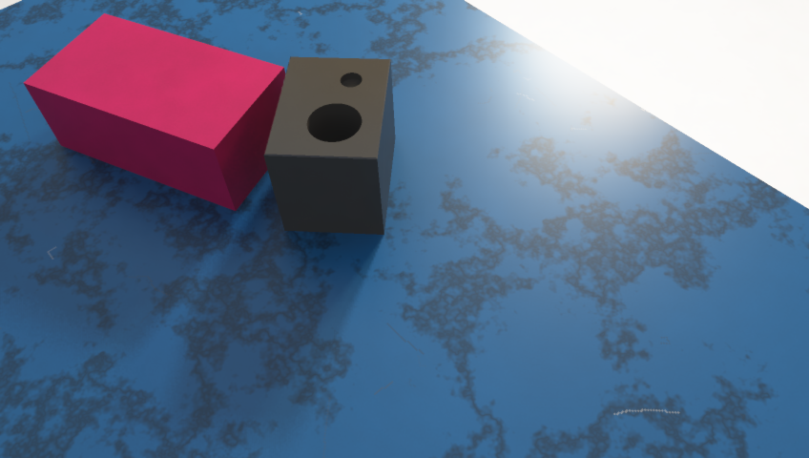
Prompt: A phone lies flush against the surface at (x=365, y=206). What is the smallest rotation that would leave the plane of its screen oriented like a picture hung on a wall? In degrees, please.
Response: Approx. 0 deg

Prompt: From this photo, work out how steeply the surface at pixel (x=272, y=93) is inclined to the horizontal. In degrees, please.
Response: Approx. 90 deg

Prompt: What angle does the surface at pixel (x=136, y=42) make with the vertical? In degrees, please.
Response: Approx. 90 deg

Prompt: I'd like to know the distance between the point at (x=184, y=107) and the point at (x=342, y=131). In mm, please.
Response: Approx. 73 millimeters

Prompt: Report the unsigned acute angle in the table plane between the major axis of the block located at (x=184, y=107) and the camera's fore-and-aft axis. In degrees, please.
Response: Approx. 62 deg

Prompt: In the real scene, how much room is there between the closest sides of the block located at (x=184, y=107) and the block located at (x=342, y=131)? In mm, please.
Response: Approx. 6 millimeters

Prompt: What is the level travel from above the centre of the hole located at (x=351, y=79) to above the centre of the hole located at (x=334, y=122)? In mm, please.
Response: Approx. 28 millimeters

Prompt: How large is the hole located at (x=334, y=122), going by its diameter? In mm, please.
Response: Approx. 24 millimeters

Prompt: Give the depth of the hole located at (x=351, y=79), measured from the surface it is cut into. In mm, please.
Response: Approx. 4 millimeters

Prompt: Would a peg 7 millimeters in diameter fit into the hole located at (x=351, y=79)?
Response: Yes

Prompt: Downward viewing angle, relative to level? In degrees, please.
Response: Approx. 53 deg

